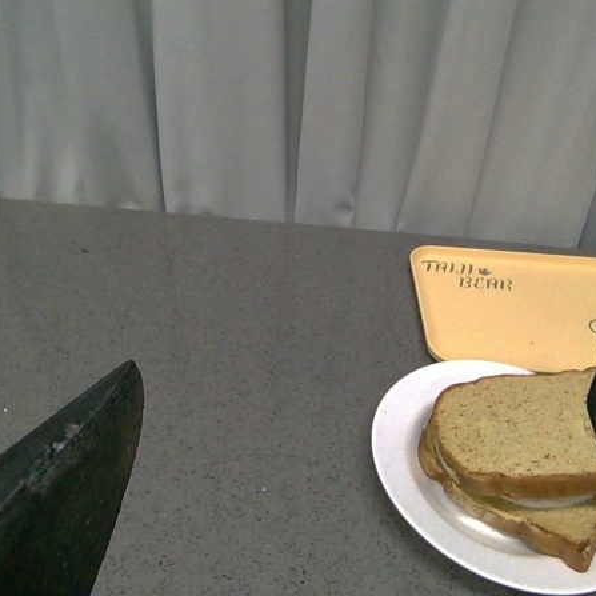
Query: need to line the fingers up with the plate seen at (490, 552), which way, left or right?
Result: The answer is right.
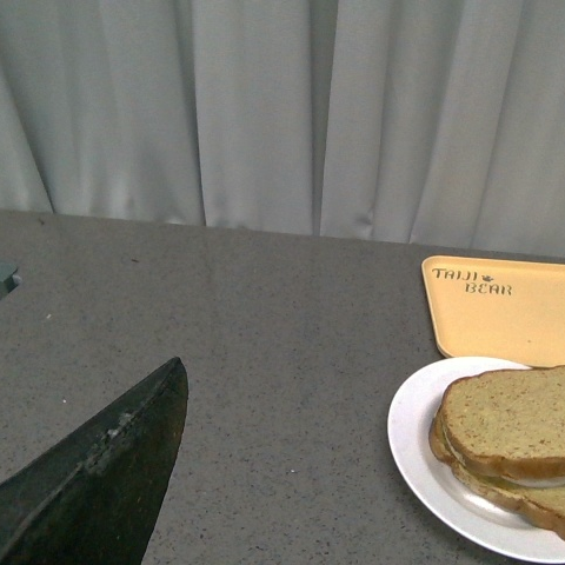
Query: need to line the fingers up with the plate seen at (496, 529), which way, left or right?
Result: The answer is right.
